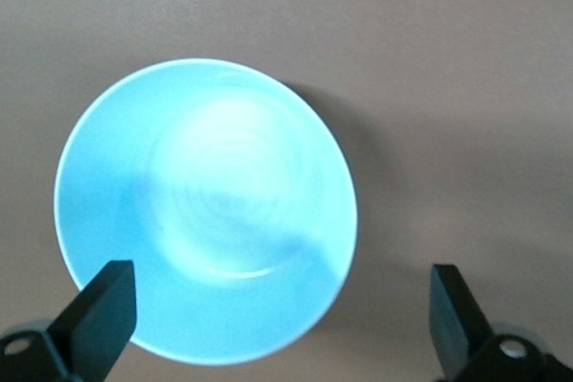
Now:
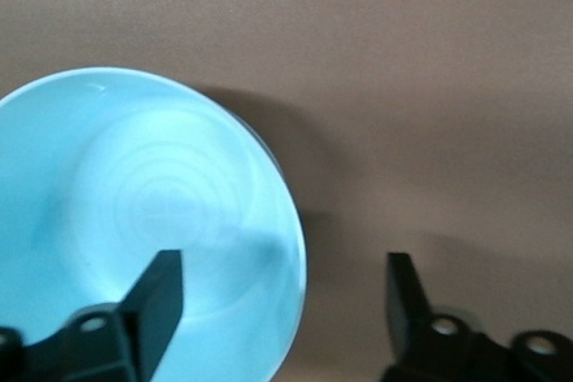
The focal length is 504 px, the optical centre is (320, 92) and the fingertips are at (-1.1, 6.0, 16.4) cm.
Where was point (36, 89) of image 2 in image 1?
[138, 79]
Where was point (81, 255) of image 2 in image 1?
[155, 221]
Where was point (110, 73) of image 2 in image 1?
[202, 64]
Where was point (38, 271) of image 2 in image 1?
[123, 231]
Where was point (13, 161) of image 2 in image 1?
[114, 139]
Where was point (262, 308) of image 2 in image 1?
[308, 268]
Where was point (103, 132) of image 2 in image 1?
[181, 117]
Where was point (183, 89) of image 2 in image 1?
[261, 79]
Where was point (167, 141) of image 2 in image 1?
[235, 125]
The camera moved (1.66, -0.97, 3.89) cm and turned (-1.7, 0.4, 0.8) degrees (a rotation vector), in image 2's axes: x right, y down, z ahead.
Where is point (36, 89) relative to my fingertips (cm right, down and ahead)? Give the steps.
Same point in image 1: (138, 79)
Lens distortion: small
With the camera's turn undone = (138, 79) rotated by (1.7, -0.4, -0.8) degrees = (134, 67)
Disparity in x = 134 − 36 = 98 px
Pixels from centre = 134 − 320 = -186 px
Depth = (focal length × move right − pixels from centre × move ahead) ÷ disparity = (504 × 1.66 − (-186) × 3.89) ÷ 98 = (836.64 − (-723.54)) ÷ 98 = 1560.18 ÷ 98 = 15.9 cm
Right of the camera = (x − centre x) × depth ÷ focal length = (36 − 320) × 15.9 ÷ 504 = -9.0 cm
Down from the camera = (y − centre y) × depth ÷ focal length = (89 − 92) × 15.9 ÷ 504 = -0.1 cm
From the fingertips = (right, down, depth) − fingertips = (-9.0, -0.1, 15.9) − (-1.1, 6.0, 16.4) = (-7.9, -6.1, -0.5) cm
Would closing now pinch that exact spot? no
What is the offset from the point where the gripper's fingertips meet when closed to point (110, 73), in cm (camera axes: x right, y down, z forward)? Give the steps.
Same point in image 1: (202, 64)
Lens distortion: small
With the camera's turn undone = (202, 64) rotated by (1.7, -0.4, -0.8) degrees = (198, 51)
Disparity in x = 198 − 110 = 88 px
Pixels from centre = 198 − 320 = -122 px
Depth = (focal length × move right − pixels from centre × move ahead) ÷ disparity = (504 × 1.66 − (-122) × 3.89) ÷ 88 = (836.64 − (-474.58)) ÷ 88 = 1311.22 ÷ 88 = 14.9 cm
Right of the camera = (x − centre x) × depth ÷ focal length = (110 − 320) × 14.9 ÷ 504 = -6.2 cm
Down from the camera = (y − centre y) × depth ÷ focal length = (73 − 92) × 14.9 ÷ 504 = -0.6 cm
From the fingertips = (right, down, depth) − fingertips = (-6.2, -0.6, 14.9) − (-1.1, 6.0, 16.4) = (-5.1, -6.6, -1.5) cm
Would closing now pinch that exact spot? no
